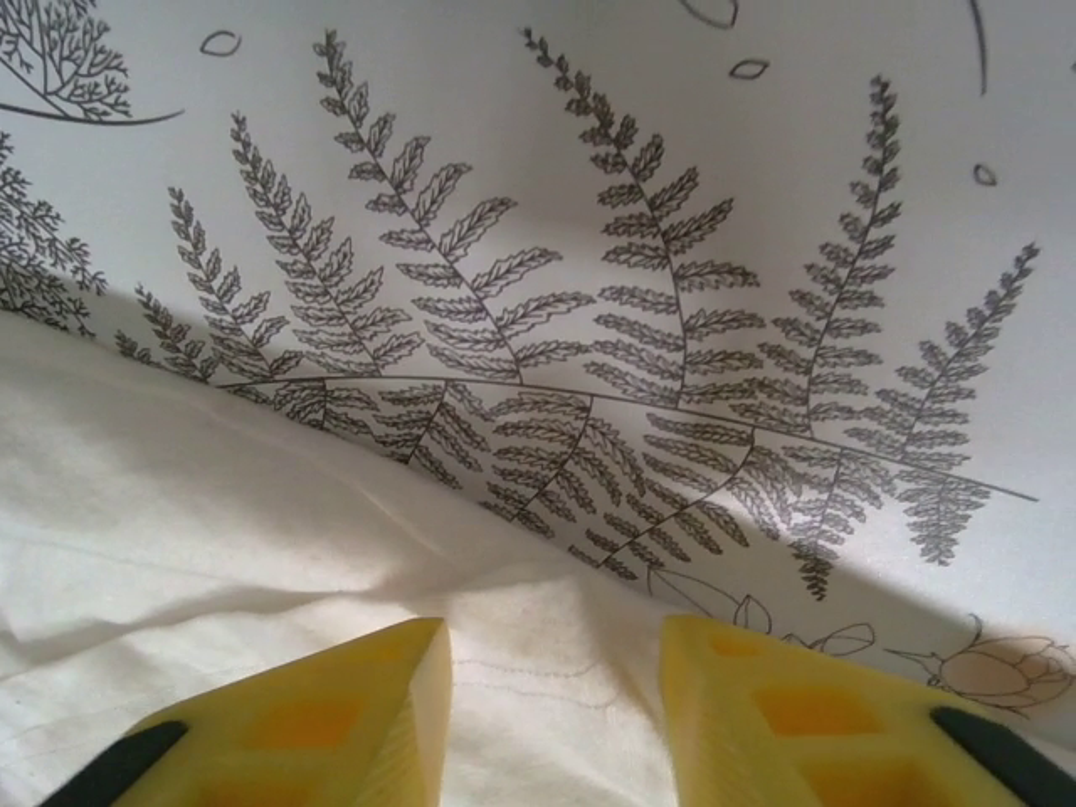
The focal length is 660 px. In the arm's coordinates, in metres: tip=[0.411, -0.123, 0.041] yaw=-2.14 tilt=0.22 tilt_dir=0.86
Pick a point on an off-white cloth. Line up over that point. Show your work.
Off-white cloth: at (195, 542)
Going straight down, the gripper lands at: (577, 567)
Offset right in the picture ≈ -0.068 m
Offset up in the picture ≈ 0.000 m
Picture right, in the arm's axes = (cos(yaw), sin(yaw)) = (cos(-2.14), sin(-2.14)) = (-0.539, -0.842)
Picture up, in the arm's axes = (-sin(yaw), cos(yaw)) = (0.842, -0.539)
Move = offset right × picture right + offset up × picture up = -0.068 × (-0.539, -0.842) + 0.000 × (0.842, -0.539) = (0.037, 0.057) m
Goal = tip + move = (0.411, -0.123) + (0.037, 0.057) = (0.448, -0.066) m
Length of the move = √(0.037² + 0.057²) = 0.068 m
Lined up to begin with (within 0.02 m)? 0.068 ≥ 0.02, so no
